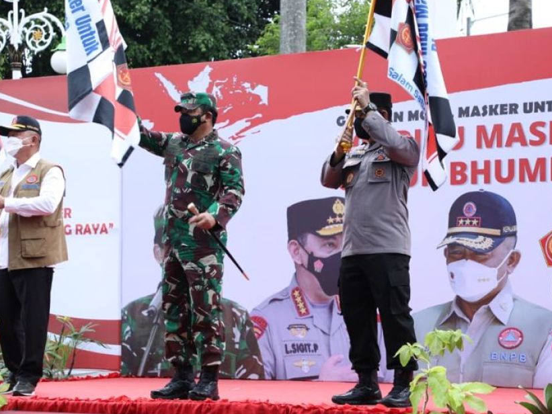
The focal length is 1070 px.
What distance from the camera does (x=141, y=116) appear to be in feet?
26.9

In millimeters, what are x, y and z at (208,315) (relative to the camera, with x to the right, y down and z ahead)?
(-359, 574, 5637)

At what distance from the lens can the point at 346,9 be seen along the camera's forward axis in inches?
918

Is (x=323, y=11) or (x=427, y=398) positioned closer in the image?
(x=427, y=398)

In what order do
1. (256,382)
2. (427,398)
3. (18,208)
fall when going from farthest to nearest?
1. (256,382)
2. (18,208)
3. (427,398)

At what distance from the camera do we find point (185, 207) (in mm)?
5729

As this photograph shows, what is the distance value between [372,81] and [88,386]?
2.82 m

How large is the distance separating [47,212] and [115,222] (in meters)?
2.13

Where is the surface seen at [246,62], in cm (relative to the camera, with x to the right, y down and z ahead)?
(-22, -105, 781)

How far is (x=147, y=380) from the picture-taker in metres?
7.66

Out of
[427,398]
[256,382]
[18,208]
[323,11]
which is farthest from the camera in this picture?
[323,11]

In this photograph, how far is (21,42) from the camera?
427 inches

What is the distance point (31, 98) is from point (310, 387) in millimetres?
3562

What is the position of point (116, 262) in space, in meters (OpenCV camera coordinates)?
(-1.22, 0.42, 8.14)

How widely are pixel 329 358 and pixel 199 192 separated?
2092 mm

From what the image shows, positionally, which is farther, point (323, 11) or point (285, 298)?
point (323, 11)

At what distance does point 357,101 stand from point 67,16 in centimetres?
193

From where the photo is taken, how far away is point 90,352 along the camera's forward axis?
824cm

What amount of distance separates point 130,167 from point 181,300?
2.57 meters

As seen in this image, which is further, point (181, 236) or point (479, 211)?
point (479, 211)

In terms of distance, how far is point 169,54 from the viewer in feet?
69.7

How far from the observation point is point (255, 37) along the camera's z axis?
2318cm

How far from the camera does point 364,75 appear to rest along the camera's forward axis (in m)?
7.36
